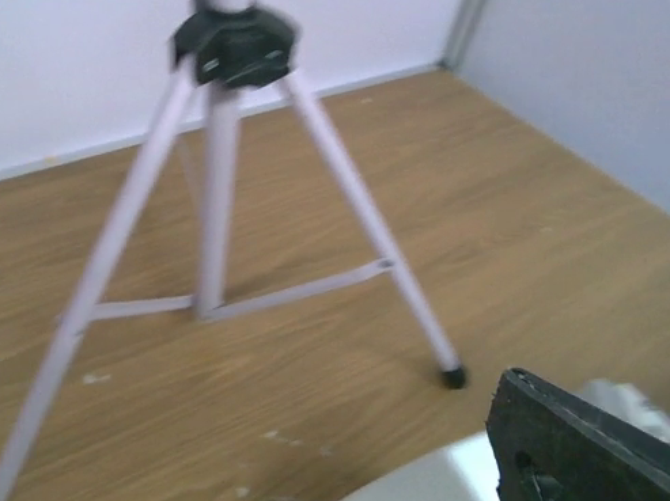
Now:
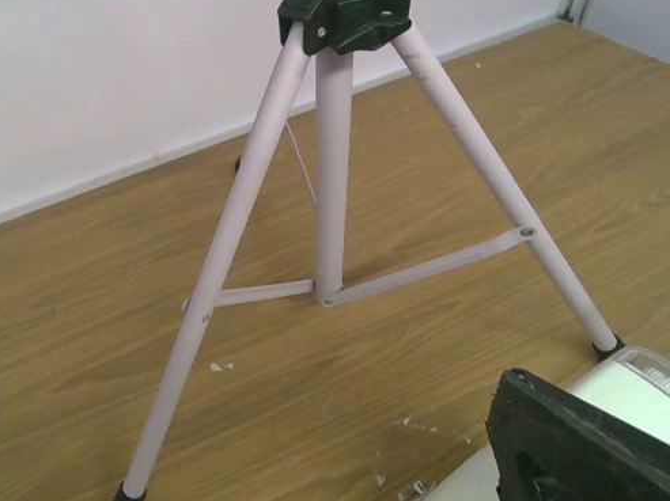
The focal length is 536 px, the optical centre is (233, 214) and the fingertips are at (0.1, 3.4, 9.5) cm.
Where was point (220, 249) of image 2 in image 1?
[99, 262]
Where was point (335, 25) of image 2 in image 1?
[223, 60]
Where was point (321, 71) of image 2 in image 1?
[211, 97]
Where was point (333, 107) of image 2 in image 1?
[220, 134]
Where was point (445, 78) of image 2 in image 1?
[324, 116]
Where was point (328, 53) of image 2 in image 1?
[216, 85]
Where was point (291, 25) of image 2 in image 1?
[182, 55]
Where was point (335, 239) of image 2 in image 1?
[215, 258]
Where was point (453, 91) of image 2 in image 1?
[328, 131]
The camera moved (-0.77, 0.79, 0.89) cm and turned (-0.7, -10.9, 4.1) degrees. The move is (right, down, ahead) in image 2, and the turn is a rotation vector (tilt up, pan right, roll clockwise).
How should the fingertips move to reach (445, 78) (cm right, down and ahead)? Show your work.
In image 1: (324, 116)
Lens distortion: small, but the point shifts too little to triangulate reliably
Depth ≈ 25.7 cm
Right of the camera ≈ 10.3 cm
Down from the camera ≈ -6.6 cm
Offset = (right, down, depth) - fingertips = (10.3, -6.6, 25.7) - (0.1, 3.4, 9.5) = (10.2, -10.0, 16.2) cm
Would the fingertips close on that exact spot? no
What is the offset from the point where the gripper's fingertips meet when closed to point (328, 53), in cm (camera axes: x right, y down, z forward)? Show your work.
In image 1: (216, 85)
Lens distortion: small
Without the rotation = (216, 85) rotated by (0.7, 10.9, -4.1) degrees = (309, 75)
Parallax in y = 75 - 53 = 22 px
Pixels from centre = 75 - 214 = -139 px
Depth = (focal length * move down - pixels from centre * move ahead) / parallax = (536 * 0.79 - (-139) * 0.89) / 22 = (423.44 - (-123.71)) / 22 = 547.15 / 22 = 24.9 cm
Right of the camera = (x - centre x) * depth / focal length = (328 - 233) * 24.9 / 536 = 4.4 cm
Down from the camera = (y - centre y) * depth / focal length = (53 - 214) * 24.9 / 536 = -7.5 cm
Offset = (right, down, depth) - fingertips = (4.4, -7.5, 24.9) - (0.1, 3.4, 9.5) = (4.3, -10.9, 15.4) cm
Would the fingertips close on that exact spot? no
